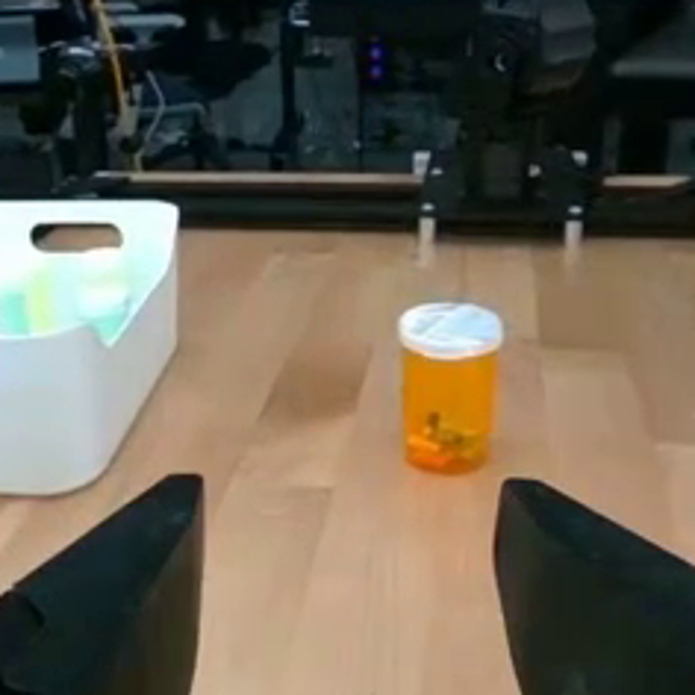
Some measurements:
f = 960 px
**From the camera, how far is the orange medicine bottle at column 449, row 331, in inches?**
Looks like 16.5 inches.

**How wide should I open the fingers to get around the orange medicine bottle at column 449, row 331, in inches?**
Maybe 1.6 inches.

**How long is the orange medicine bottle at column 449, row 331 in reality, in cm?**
About 7.6 centimeters, I think.

